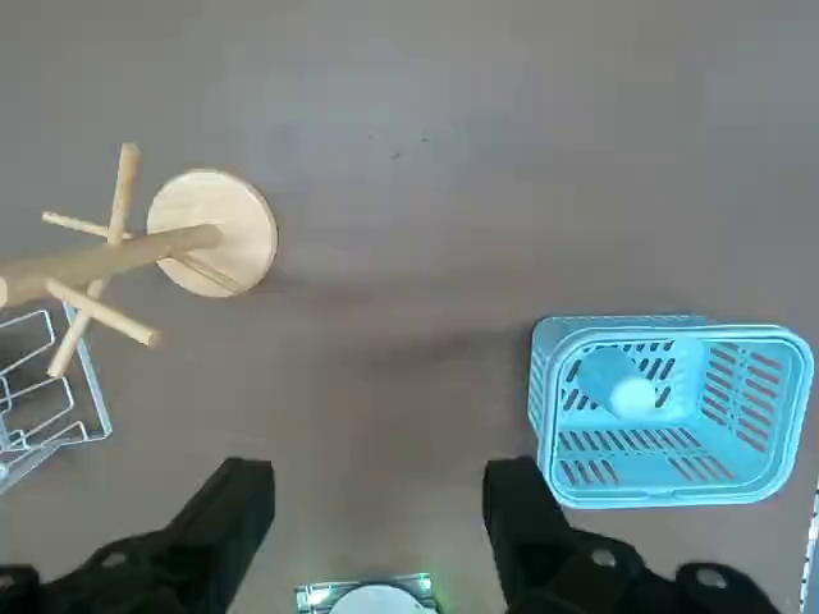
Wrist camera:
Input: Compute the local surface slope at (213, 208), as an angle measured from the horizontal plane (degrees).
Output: 0°
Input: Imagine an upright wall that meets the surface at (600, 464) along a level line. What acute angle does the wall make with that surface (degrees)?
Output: 3°
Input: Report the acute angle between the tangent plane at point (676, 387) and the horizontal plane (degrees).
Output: 2°
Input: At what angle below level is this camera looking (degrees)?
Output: 76°
